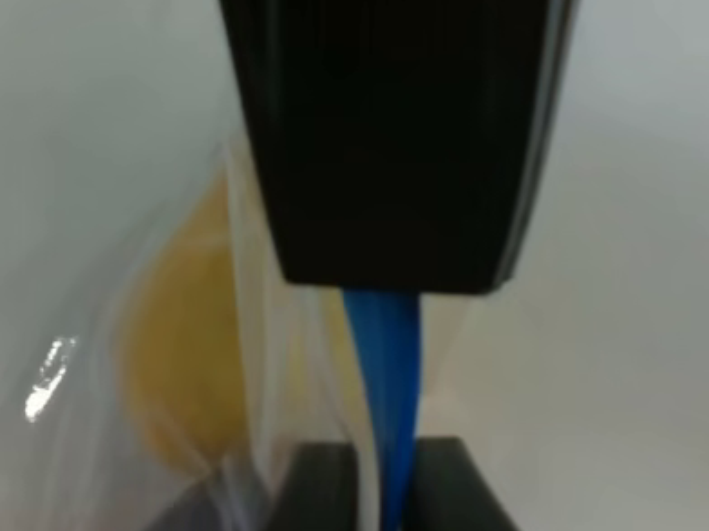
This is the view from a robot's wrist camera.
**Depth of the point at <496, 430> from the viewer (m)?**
About 0.279 m.

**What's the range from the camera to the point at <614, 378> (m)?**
Somewhere near 0.269 m.

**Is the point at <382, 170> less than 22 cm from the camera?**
Yes.

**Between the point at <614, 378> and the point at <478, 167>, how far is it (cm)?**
About 18.6 cm.

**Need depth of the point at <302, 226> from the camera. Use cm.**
Around 10.2 cm.

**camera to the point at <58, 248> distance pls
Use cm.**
I'd say 36.6 cm.

